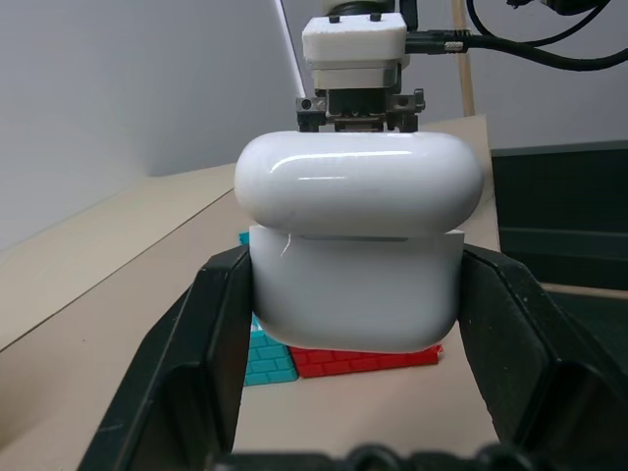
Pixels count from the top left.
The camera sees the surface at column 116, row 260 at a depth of 45 cm.
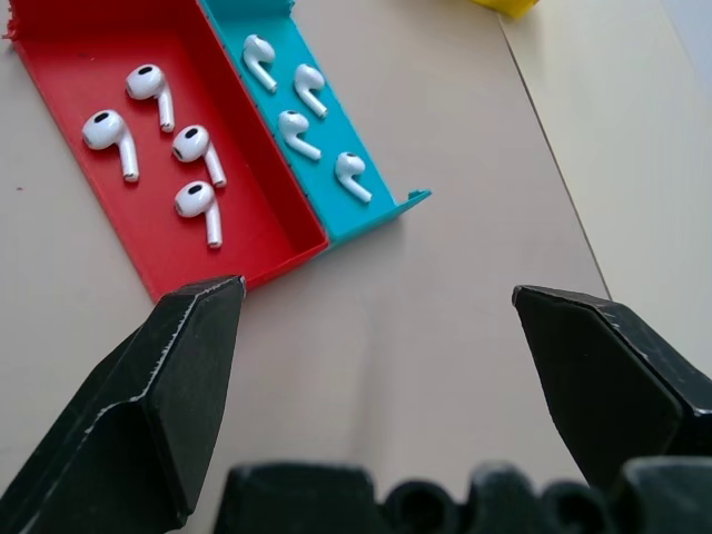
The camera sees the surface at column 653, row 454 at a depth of 6 cm.
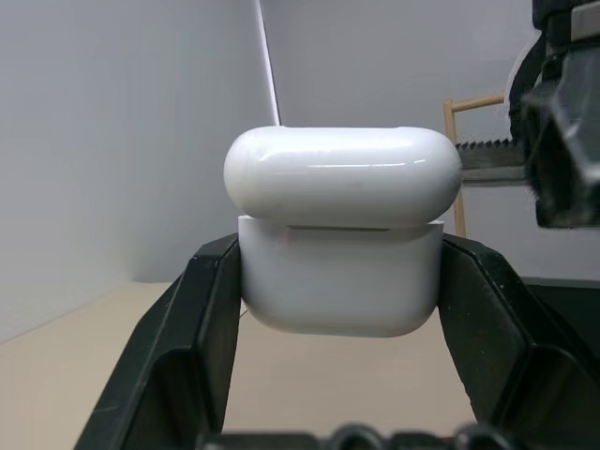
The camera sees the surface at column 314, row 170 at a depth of 7 cm.
